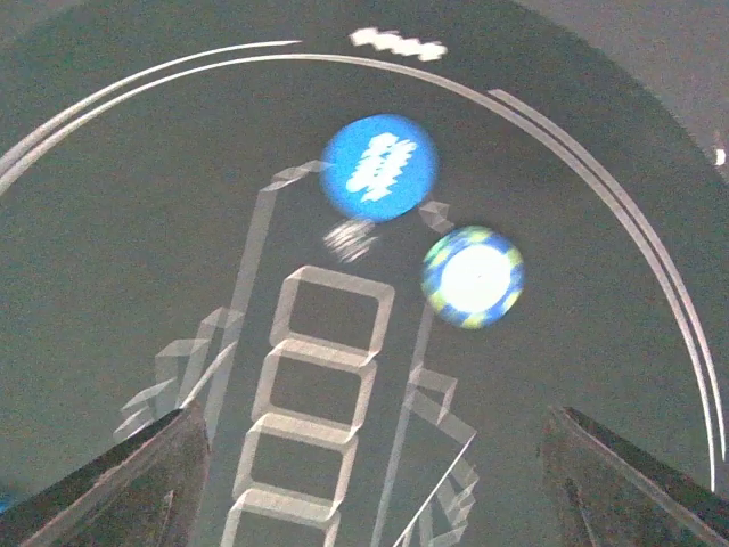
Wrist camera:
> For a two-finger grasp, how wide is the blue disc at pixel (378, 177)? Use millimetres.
56 mm
